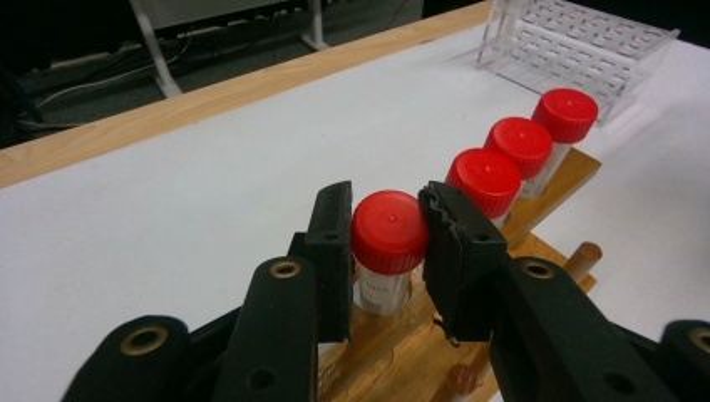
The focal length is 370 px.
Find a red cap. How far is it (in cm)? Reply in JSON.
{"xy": [391, 233], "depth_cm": 8.0}
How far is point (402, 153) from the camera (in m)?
0.321
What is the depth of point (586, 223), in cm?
26.8
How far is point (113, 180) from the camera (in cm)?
29.2
